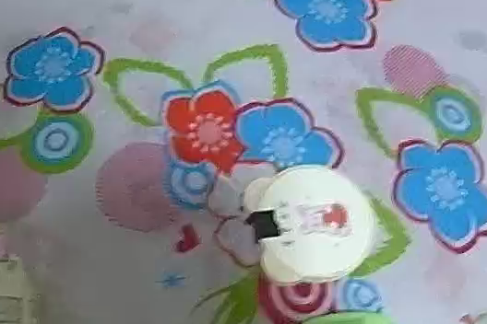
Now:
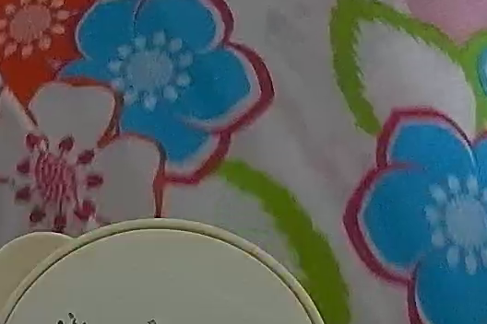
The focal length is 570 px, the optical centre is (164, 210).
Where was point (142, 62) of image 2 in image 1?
[278, 144]
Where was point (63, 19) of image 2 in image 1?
[227, 128]
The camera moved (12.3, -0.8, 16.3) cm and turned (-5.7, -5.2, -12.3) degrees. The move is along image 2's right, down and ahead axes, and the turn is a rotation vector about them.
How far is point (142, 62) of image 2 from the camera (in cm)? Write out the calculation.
In image 1: (278, 144)
Lens distortion: small
Corrected for the turn = (278, 144) rotated by (5.7, 5.2, 12.3) degrees = (353, 116)
Parallax in x = 353 - 142 = 211 px
Pixels from centre = 353 - 164 = 189 px
Depth = (focal length · move right - pixels from centre · move ahead) / parallax = (570 · 12.3 - 189 · 16.3) / 211 = (7011 - 3080.7) / 211 = 3930.3 / 211 = 18.6 cm
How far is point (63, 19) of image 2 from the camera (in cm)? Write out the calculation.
In image 1: (227, 128)
Lens distortion: too large to triangulate
Estimated depth ≈ 19.1 cm
